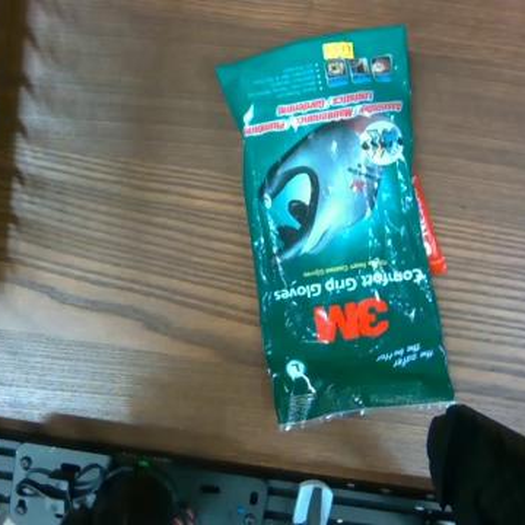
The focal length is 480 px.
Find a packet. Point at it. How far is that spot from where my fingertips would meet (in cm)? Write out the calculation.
Where the fingertips would meet: at (211, 430), depth: about 9.5 cm
Packet: at (317, 94), depth: about 34.0 cm
Ahead = object depth - fingertip depth = 34.0 - 9.5 = 24.5 cm
Right of the fingertips: about 7.4 cm
Down from the fingertips: about -15.5 cm
Distance = sqrt(ahead^2 + right^2 + down^2) = sqrt(24.5^2 + 7.4^2 + (-15.5)^2) = 29.9 cm
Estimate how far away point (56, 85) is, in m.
0.377
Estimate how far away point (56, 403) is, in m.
0.393
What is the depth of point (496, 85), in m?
0.373
